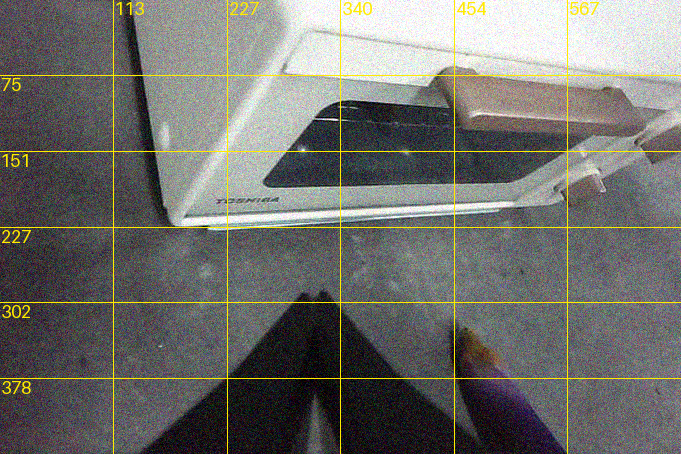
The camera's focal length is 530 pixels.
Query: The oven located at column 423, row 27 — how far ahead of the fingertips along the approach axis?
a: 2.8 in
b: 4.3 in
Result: b
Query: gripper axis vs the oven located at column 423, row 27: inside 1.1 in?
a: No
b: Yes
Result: a
